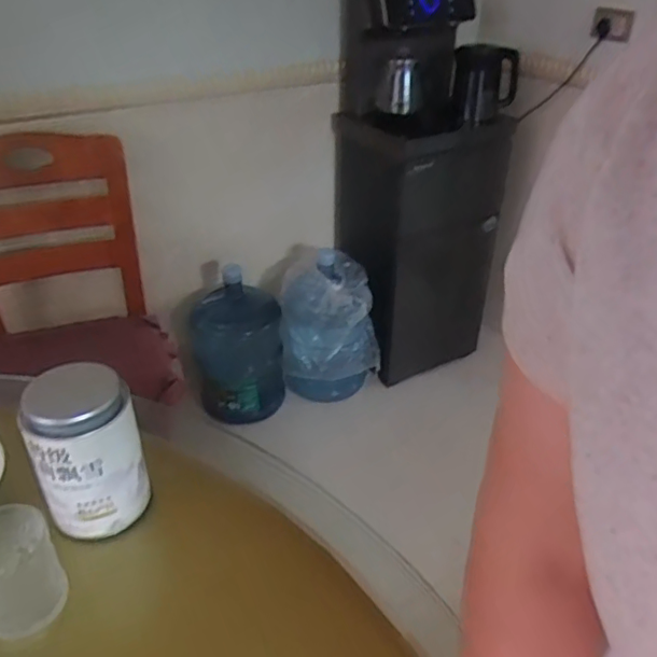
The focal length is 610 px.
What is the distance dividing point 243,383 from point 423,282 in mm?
596

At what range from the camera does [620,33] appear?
149.6cm

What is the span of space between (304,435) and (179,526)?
3.890 feet

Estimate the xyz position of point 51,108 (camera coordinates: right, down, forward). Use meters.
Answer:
(-0.660, -0.524, 1.441)

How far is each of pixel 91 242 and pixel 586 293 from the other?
1.50 m

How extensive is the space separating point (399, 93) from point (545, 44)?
1.574 ft

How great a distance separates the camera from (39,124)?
4.809ft

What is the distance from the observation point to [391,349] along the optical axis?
1807 mm

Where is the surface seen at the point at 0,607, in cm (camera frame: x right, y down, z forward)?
(-28.9, 24.6, 53.4)

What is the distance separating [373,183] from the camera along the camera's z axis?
63.22 inches

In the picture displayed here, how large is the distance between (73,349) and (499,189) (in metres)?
1.24

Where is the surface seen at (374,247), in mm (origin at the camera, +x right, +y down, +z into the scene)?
(121, -215, 1604)

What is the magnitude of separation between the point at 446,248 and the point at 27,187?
1.11 meters

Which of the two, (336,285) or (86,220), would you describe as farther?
(336,285)

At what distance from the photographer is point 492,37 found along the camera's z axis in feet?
5.37

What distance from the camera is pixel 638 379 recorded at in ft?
0.78

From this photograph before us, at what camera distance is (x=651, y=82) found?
0.21 metres

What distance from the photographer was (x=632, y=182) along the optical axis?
0.22 metres

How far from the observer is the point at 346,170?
63.60 inches

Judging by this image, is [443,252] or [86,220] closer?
[86,220]
